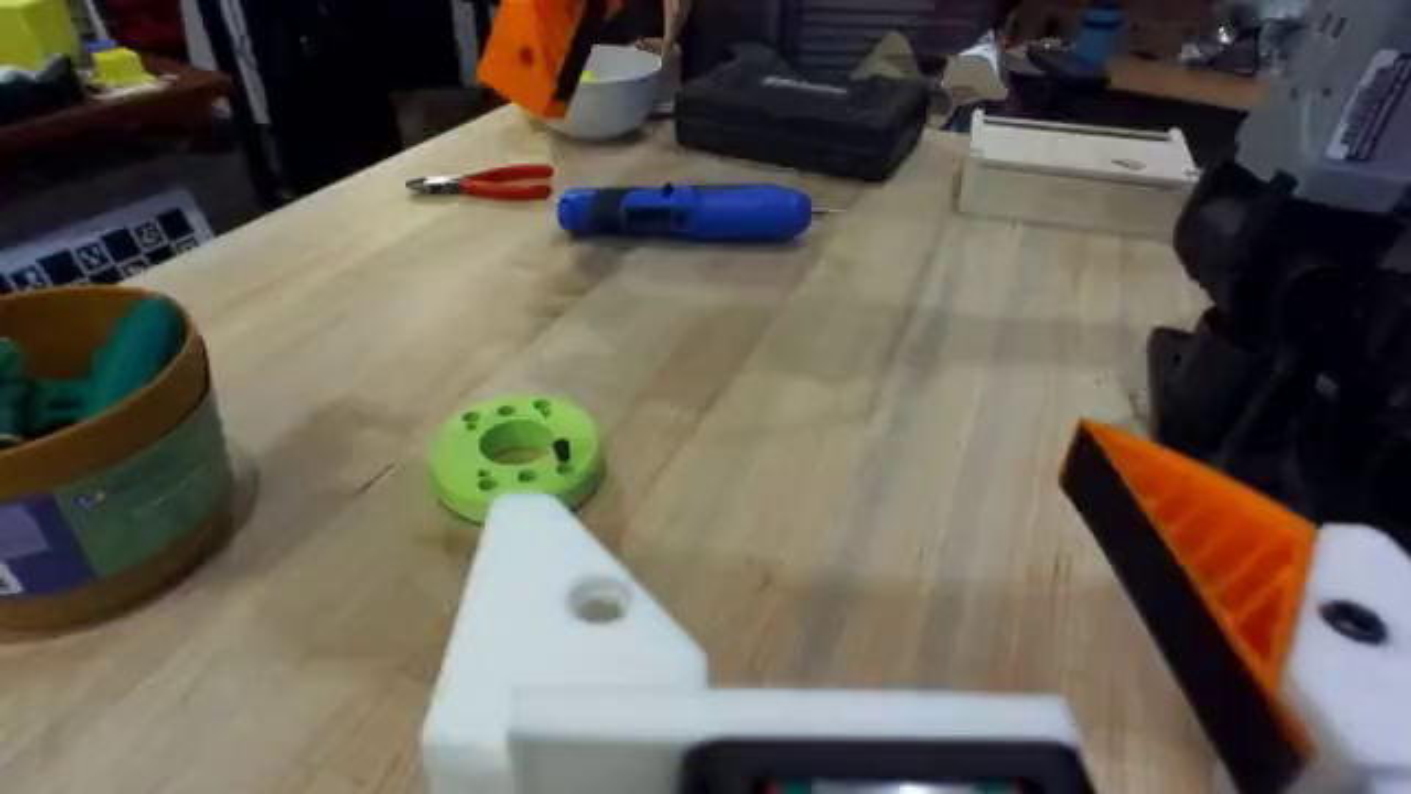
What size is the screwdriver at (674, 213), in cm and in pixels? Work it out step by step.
Real size ≈ 20.6 cm
Edge pixels: (556, 213), (812, 213)
Apparent size = 812 - 556 = 256 px
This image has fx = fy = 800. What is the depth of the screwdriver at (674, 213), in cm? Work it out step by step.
Distance from the camera = focal length * real size / apparent size = 800 * 20.6 / 256 = 64.4 cm
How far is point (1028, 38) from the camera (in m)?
1.759
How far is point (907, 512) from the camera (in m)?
0.413
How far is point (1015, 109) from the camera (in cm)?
142.6
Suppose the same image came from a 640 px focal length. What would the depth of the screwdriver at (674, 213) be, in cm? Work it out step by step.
Distance from the camera = focal length * real size / apparent size = 640 * 20.6 / 256 = 51.5 cm
